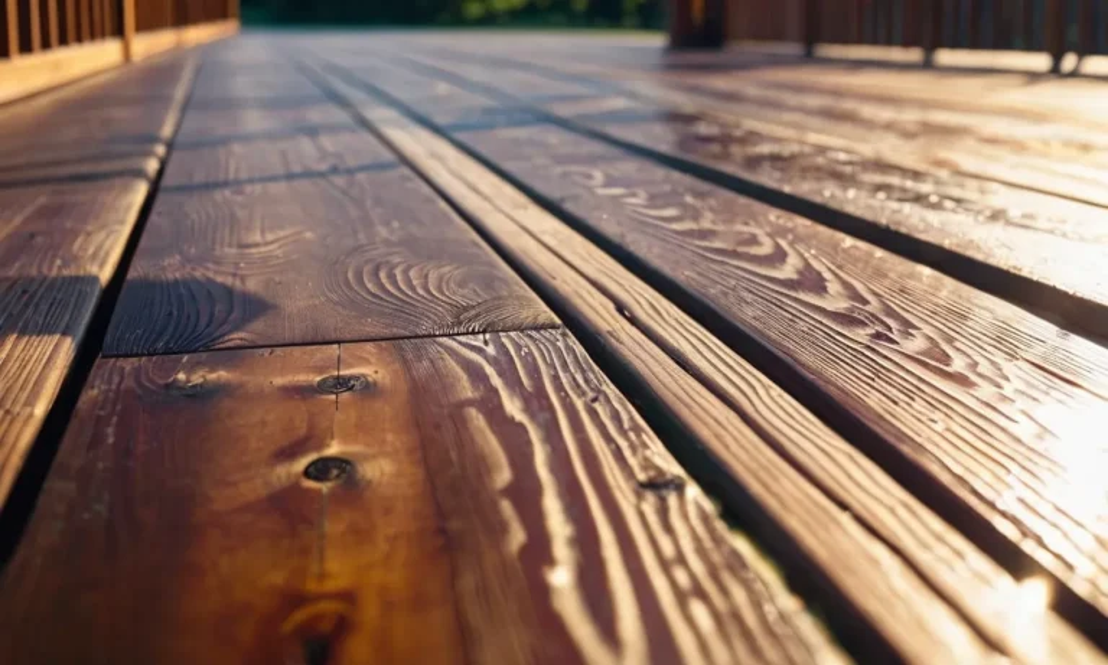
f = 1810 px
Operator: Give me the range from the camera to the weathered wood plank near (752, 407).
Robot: 0.965 meters
